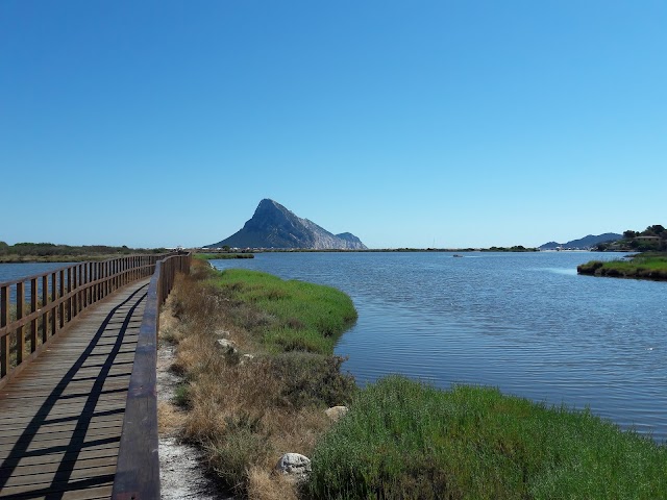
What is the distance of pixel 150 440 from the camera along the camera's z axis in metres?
2.91

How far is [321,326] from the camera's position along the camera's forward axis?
22.0 m

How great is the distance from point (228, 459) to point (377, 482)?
153cm

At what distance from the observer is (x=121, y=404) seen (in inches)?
280

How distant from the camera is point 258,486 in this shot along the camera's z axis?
552 centimetres

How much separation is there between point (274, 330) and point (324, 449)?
1210 cm

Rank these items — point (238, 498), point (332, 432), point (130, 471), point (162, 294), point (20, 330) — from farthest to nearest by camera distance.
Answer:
point (162, 294), point (20, 330), point (332, 432), point (238, 498), point (130, 471)

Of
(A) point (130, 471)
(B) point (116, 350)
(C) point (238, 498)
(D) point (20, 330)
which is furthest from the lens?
(B) point (116, 350)

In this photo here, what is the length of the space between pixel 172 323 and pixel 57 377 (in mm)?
7266

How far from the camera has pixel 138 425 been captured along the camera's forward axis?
312 centimetres

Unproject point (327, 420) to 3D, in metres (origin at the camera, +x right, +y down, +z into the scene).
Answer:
(-0.08, 2.46, 8.35)

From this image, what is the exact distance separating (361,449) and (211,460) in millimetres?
1587

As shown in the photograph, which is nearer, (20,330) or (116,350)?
(20,330)

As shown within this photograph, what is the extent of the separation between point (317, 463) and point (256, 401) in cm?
274

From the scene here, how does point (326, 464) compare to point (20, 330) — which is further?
point (20, 330)

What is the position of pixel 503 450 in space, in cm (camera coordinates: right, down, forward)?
(217, 256, 739)

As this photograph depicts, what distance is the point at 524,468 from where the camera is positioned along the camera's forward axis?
23.1ft

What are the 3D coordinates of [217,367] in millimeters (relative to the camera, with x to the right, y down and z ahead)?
(-1956, 1974, 9750)

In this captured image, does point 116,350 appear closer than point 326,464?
No

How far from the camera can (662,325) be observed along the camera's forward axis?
995 inches

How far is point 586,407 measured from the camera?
33.3 feet

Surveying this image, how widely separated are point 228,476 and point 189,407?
255 centimetres

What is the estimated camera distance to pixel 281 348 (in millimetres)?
15836
